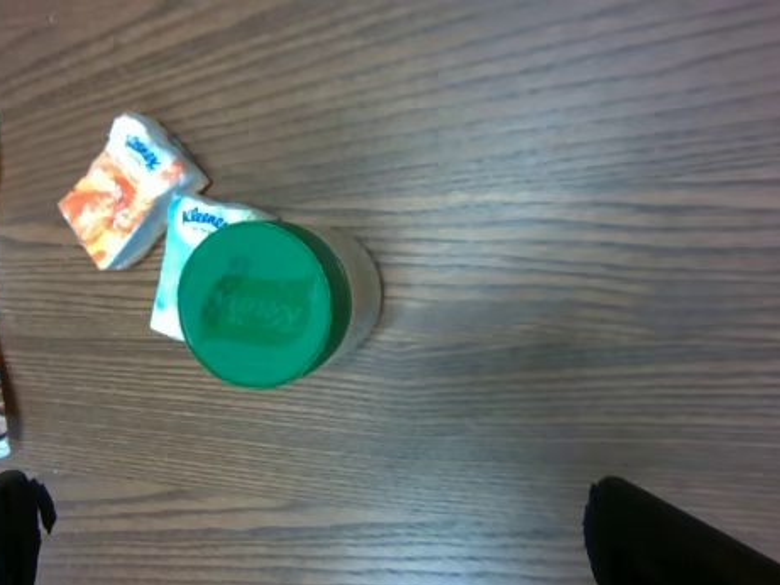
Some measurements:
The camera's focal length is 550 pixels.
(1) Width of the green lid please. Answer in centimetres.
Solution: 6.9cm
(2) Work out how far the green lid is from the camera's viewpoint. Answer in centimetres.
Solution: 20.8cm
